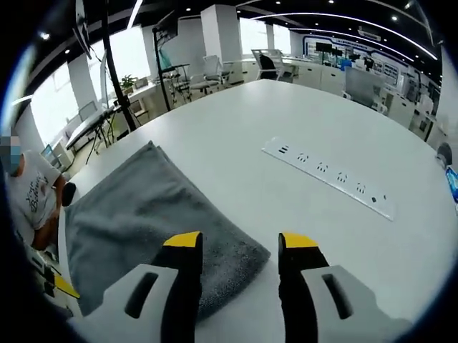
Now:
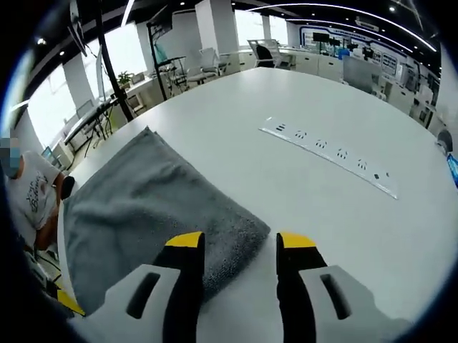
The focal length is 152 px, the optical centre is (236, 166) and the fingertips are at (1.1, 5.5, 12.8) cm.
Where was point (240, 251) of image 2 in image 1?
[243, 274]
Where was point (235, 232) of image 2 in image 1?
[238, 256]
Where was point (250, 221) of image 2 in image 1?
[252, 248]
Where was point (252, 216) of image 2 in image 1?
[255, 242]
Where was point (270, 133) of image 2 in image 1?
[272, 156]
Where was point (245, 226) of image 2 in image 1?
[248, 252]
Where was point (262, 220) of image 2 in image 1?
[263, 246]
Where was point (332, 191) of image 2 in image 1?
[330, 216]
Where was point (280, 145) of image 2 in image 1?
[281, 168]
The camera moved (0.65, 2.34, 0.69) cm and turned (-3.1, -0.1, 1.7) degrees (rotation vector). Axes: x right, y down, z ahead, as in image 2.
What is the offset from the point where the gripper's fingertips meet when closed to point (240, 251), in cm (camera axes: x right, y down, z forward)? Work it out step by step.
Same point in image 1: (243, 274)
Lens distortion: too large to triangulate
Depth ≈ 13.4 cm
Right of the camera ≈ 0.4 cm
Down from the camera ≈ 8.5 cm
From the fingertips = (right, down, depth) − fingertips = (0.4, 8.5, 13.4) − (1.1, 5.5, 12.8) = (-0.7, 3.0, 0.6) cm
Between the fingers? no
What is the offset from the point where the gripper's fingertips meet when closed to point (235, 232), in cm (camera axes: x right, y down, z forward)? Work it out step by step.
Same point in image 1: (238, 256)
Lens distortion: too large to triangulate
Depth ≈ 14.7 cm
Right of the camera ≈ -0.2 cm
Down from the camera ≈ 6.9 cm
From the fingertips = (right, down, depth) − fingertips = (-0.2, 6.9, 14.7) − (1.1, 5.5, 12.8) = (-1.3, 1.4, 1.9) cm
Between the fingers? no
